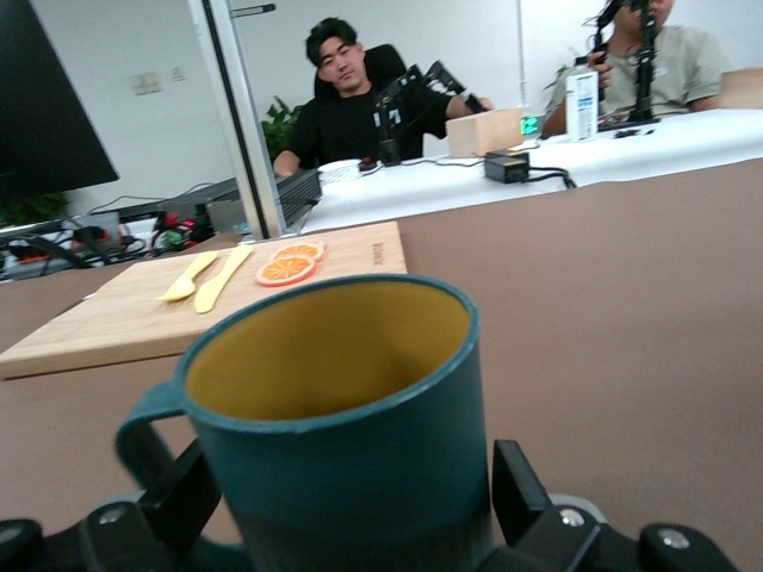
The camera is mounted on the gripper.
teleop check: sideways distance from claw to the cutting board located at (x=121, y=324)? Use millimeters. Left by 209 mm.
Please report the distance between the fingertips and the cup located at (x=329, y=398). Use millimeters. Approx. 29 mm.
To aim straight at the cutting board, how far up or down in the tool frame should the gripper travel? Use millimeters. Up by 15 mm.
How far is the cutting board beyond where the jaws currently end, along the gripper axis? Use millimeters. Approx. 218 mm.
